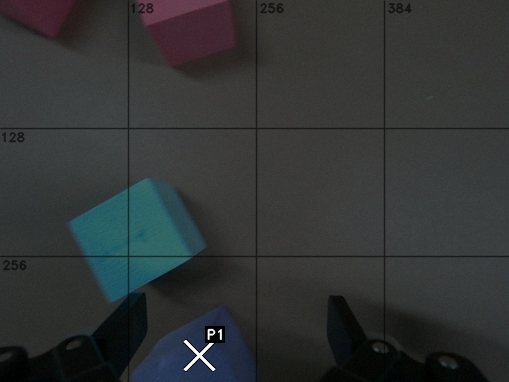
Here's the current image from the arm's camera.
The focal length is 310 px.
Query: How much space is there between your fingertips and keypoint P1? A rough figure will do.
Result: 5 cm
